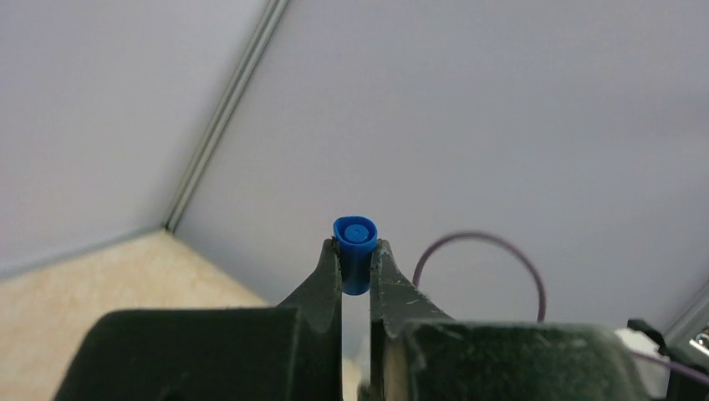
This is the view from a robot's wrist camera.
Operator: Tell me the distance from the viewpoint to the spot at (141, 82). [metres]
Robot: About 0.569 m
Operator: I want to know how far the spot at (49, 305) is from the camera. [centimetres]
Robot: About 51.6 cm
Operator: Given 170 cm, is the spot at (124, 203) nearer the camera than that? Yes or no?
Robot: Yes
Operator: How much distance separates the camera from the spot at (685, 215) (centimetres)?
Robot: About 67.7 cm
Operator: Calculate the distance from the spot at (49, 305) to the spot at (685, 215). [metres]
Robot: About 1.084 m
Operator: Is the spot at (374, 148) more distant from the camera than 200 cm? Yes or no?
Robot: No
